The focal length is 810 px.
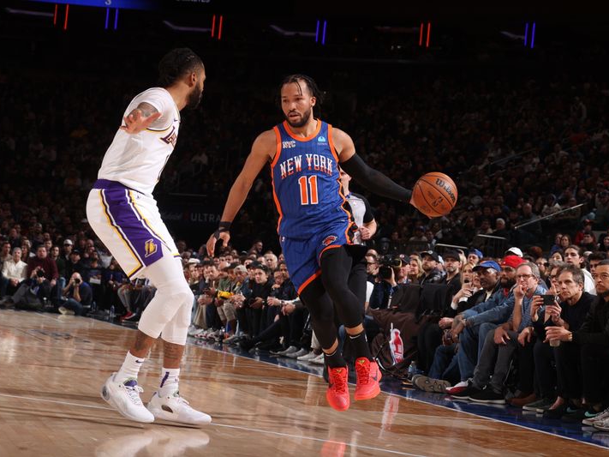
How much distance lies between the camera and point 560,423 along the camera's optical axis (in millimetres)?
6133

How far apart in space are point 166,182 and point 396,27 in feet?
30.4

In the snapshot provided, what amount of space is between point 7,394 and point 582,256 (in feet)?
24.8

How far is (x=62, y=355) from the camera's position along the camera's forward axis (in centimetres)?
779

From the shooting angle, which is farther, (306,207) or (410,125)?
(410,125)

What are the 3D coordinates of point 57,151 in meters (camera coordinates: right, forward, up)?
(-7.50, 24.63, 2.34)

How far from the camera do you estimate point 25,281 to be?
659 inches

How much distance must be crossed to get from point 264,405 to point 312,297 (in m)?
0.95

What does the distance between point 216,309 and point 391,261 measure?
14.0 ft

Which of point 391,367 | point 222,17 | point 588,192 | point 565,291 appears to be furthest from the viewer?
point 222,17

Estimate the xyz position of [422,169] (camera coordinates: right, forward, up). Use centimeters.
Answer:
(301, 2046, 150)

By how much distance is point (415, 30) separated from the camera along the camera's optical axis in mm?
26185

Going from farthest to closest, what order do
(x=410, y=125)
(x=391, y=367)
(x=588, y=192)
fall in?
1. (x=410, y=125)
2. (x=588, y=192)
3. (x=391, y=367)

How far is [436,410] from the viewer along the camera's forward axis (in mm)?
6135

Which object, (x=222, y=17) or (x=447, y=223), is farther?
(x=222, y=17)

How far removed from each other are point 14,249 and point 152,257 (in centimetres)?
1359

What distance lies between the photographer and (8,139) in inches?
949

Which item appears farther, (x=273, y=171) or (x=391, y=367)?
(x=391, y=367)

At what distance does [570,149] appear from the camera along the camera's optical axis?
1801cm

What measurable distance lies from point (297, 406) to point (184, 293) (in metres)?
1.56

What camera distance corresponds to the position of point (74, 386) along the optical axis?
5.63 m

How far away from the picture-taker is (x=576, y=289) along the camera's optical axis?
22.1ft

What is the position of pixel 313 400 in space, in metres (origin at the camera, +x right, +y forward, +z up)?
(0.06, 5.99, -1.28)
